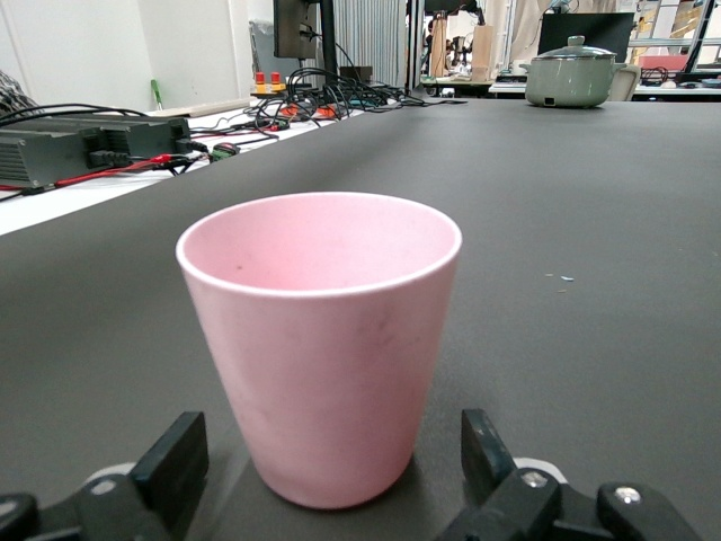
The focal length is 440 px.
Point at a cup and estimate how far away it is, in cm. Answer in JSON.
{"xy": [352, 354], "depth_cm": 9.7}
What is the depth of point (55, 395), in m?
0.18
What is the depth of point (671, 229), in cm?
35.3
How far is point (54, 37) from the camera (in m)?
2.05
